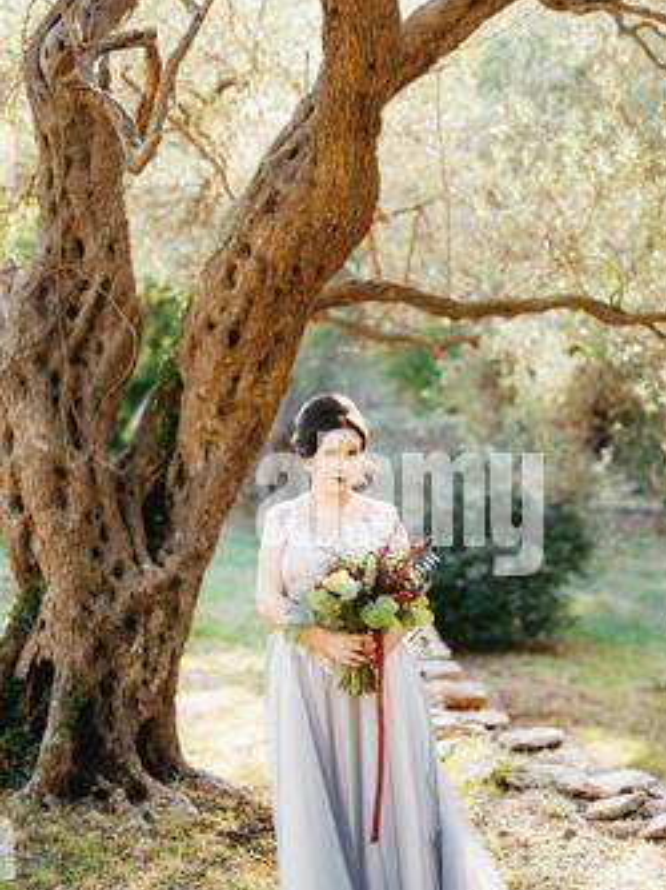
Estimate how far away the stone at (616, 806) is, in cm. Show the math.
Opposite edges: (585, 812), (646, 799)
True size ≈ 34.2 cm
Apparent size = sqrt((646 - 585)^2 + (812 - 799)^2) = 62 px
Focal length ≈ 1480 px
Distance from the camera = focal length * true size / apparent size = 1480 * 34.2 / 62 = 816.4 cm
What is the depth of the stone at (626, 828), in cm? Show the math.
Opposite edges: (602, 831), (645, 825)
True size ≈ 22.9 cm
Apparent size = sqrt((645 - 602)^2 + (831 - 825)^2) = 43 px
Distance from the camera = focal length * true size / apparent size = 1480 * 22.9 / 43 = 788.2 cm
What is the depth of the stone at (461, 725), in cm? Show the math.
Opposite edges: (432, 722), (479, 715)
True size ≈ 31.7 cm
Apparent size = sqrt((479 - 432)^2 + (722 - 715)^2) = 48 px
Distance from the camera = focal length * true size / apparent size = 1480 * 31.7 / 48 = 977.4 cm
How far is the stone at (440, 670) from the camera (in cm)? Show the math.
Opposite edges: (421, 671), (464, 669)
True size ≈ 34.1 cm
Apparent size = sqrt((464 - 421)^2 + (671 - 669)^2) = 43 px
Distance from the camera = focal length * true size / apparent size = 1480 * 34.1 / 43 = 1173.7 cm
